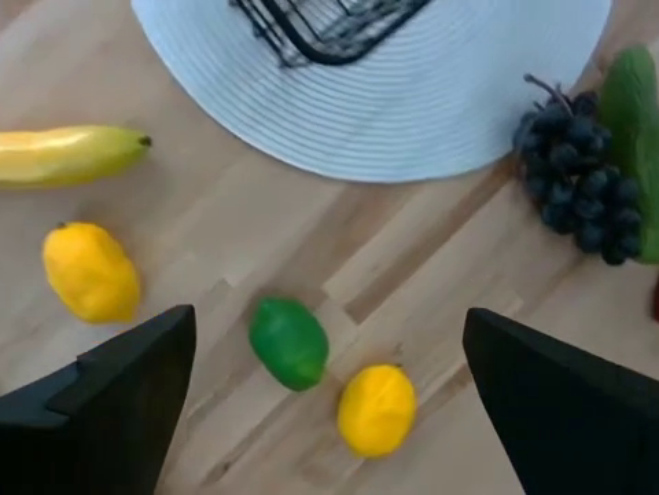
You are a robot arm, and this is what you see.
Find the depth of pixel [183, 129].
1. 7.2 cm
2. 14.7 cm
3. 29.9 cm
3
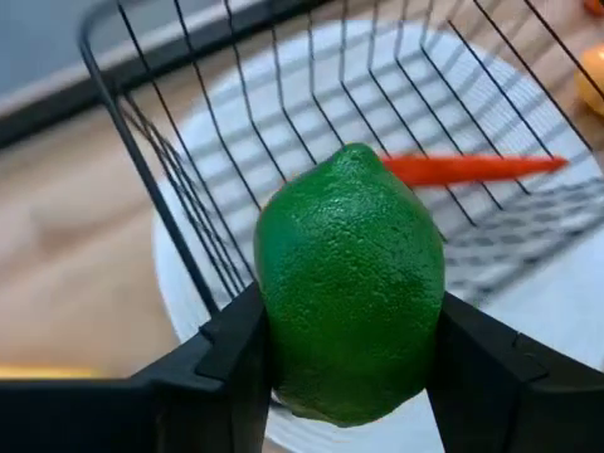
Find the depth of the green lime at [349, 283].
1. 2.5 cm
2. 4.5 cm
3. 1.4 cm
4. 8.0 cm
4
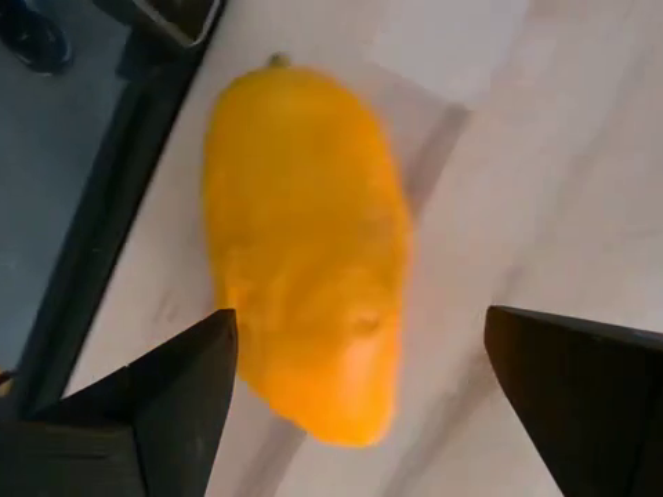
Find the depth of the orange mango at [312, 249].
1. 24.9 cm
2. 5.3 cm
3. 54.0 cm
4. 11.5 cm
4
